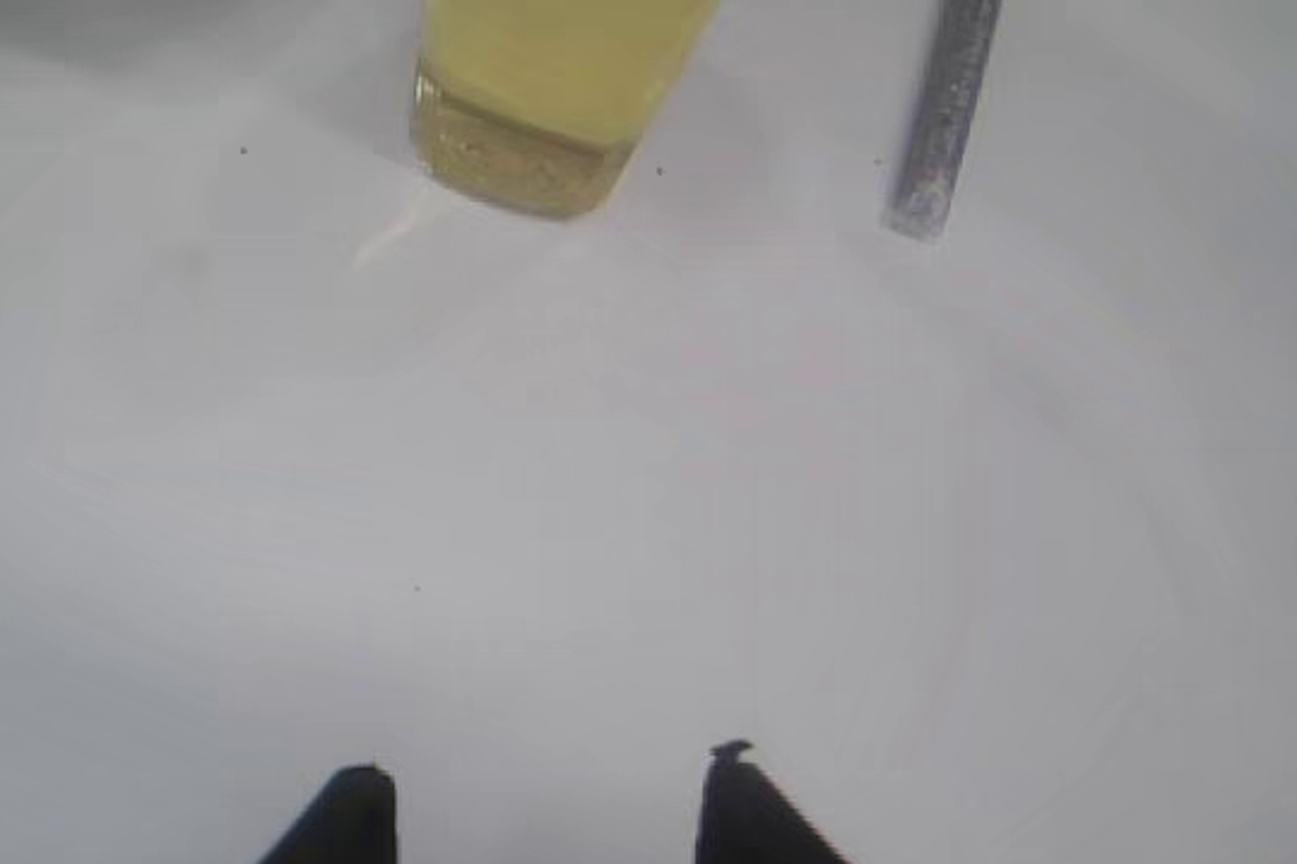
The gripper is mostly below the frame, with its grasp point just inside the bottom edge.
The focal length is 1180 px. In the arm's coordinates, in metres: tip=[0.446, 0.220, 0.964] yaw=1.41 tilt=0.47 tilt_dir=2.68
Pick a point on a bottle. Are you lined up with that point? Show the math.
Bottle: pixel (540, 95)
Going straight down, the gripper lands at: (424, 717)
Error right in the image ≈ 0.021 m
Error up in the image ≈ 0.147 m
Image right, in the arm's axes = (cos(yaw), sin(yaw)) = (cos(1.41), sin(1.41)) = (0.160, 0.987)
Image up, in the arm's axes = (-sin(yaw), cos(yaw)) = (-0.987, 0.160)
Move = error right × image right + error up × image up = 0.021 × (0.160, 0.987) + 0.147 × (-0.987, 0.160) = (-0.142, 0.044) m
Target = tip + move = (0.446, 0.220) + (-0.142, 0.044) = (0.304, 0.264) m
Distance to move = √((-0.142)² + 0.044²) = 0.149 m
Lined up (within 0.02 m)? 0.149 ≥ 0.02, so no
